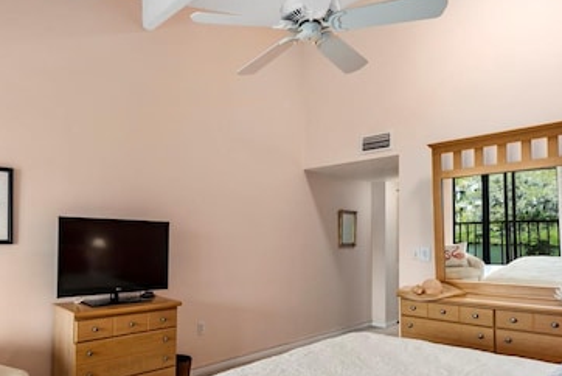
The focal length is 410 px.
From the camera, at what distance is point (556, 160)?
10.6 feet

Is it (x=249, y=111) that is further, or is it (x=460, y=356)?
(x=249, y=111)

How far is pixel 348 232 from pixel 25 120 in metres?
3.93

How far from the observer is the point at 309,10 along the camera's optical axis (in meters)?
2.06

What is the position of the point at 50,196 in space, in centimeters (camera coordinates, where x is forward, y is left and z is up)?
(277, 167, -6)

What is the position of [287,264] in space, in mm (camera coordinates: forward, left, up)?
(4551, -46, -866)

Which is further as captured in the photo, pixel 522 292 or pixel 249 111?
pixel 249 111

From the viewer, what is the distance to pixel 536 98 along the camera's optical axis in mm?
3447

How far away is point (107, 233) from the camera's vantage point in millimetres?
2844

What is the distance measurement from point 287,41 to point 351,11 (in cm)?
34

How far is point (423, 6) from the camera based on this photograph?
6.85 ft

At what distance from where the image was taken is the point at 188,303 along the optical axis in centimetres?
359

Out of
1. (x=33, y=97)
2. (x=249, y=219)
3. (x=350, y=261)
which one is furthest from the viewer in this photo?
(x=350, y=261)

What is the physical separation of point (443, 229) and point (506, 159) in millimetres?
672

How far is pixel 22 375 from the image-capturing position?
80.2 inches

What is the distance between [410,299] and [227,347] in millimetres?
1746

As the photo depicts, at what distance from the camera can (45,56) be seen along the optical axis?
2865 millimetres

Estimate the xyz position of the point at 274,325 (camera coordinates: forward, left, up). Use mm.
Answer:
(4332, 97, -1491)

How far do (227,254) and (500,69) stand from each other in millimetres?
2677

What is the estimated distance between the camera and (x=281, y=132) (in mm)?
4592

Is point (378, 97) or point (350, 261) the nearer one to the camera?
point (378, 97)

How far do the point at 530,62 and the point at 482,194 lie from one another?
996 mm

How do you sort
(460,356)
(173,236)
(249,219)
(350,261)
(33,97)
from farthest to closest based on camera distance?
(350,261)
(249,219)
(173,236)
(33,97)
(460,356)
